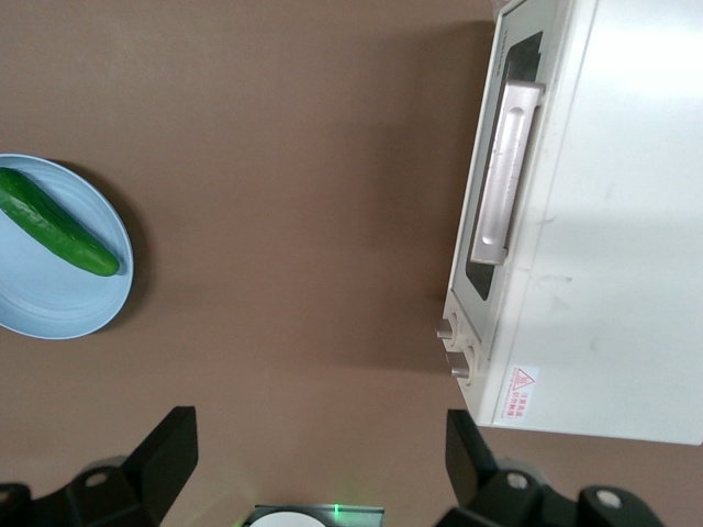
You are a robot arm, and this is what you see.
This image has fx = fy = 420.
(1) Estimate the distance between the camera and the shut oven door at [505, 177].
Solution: I'd estimate 306 mm.
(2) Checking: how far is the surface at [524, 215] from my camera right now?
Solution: I'd estimate 301 mm.
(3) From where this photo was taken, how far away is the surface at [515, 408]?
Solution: About 350 mm from the camera.
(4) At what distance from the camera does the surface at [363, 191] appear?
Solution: The depth is 497 mm.
